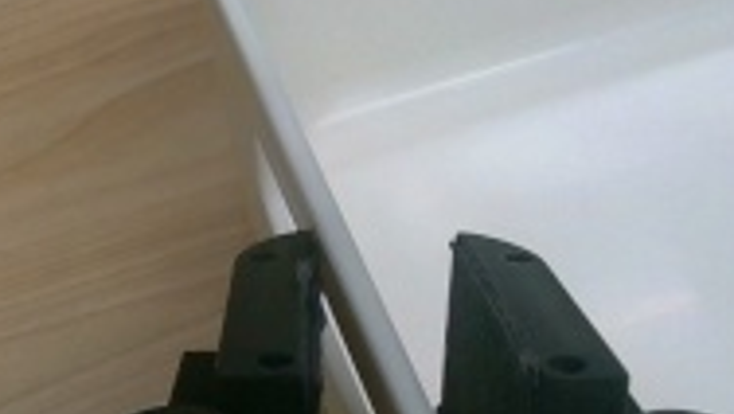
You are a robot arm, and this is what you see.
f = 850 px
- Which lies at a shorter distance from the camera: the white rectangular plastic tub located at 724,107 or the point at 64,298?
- The closer one is the point at 64,298.
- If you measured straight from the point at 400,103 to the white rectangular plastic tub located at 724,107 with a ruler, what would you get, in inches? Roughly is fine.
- Best guess: 3 inches.
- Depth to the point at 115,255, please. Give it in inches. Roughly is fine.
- Looks like 8 inches.
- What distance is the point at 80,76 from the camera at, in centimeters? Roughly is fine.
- That's 22 centimeters.
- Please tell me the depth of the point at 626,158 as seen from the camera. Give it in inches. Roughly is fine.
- Estimated at 9 inches.
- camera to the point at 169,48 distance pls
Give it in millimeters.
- Estimated at 229 millimeters.
